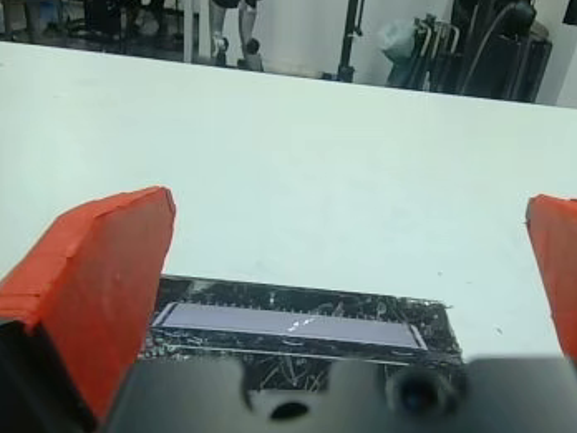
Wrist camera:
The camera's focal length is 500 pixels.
**Question:** Camera distance of the point at (x=398, y=45)?
**Answer:** 236.1 cm.

**Question:** Tell me how far into the scene the point at (x=367, y=344) sits, measured from the camera.
**Answer:** 15.7 cm.

**Question:** In this photo, does the point at (x=320, y=148) lie less than 20 cm from the point the shot was taken from?
**Answer:** No.

